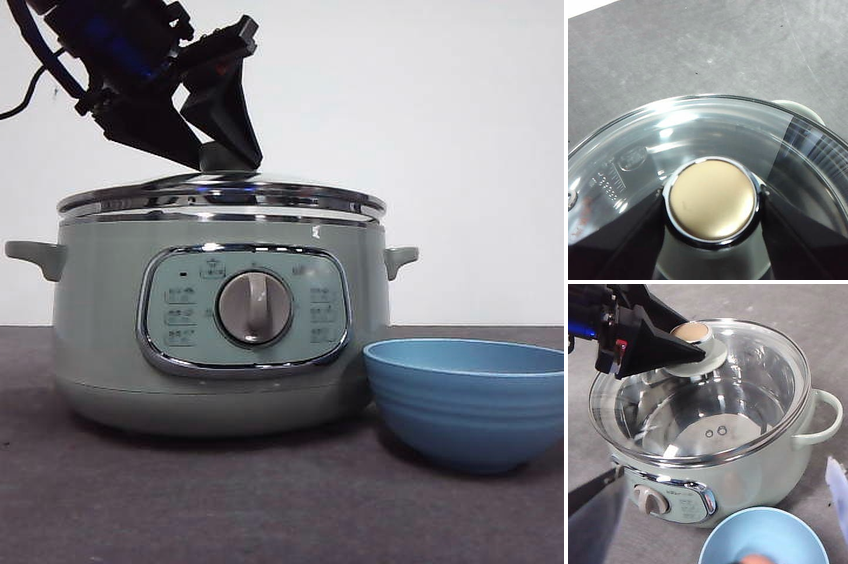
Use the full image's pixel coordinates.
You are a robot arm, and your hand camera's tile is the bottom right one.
Does the bowl @ (x=725, y=547) lie closer than 100mm to the tips of the claw? No.
Compared with the jaws, is the steamer @ (x=772, y=470) on the left or the right? Aligning the TCP with the steamer @ (x=772, y=470) requires a shift to the right.
What is the depth value of the steamer @ (x=772, y=470)? From the viewpoint of this photo, the steamer @ (x=772, y=470) is 343mm away.
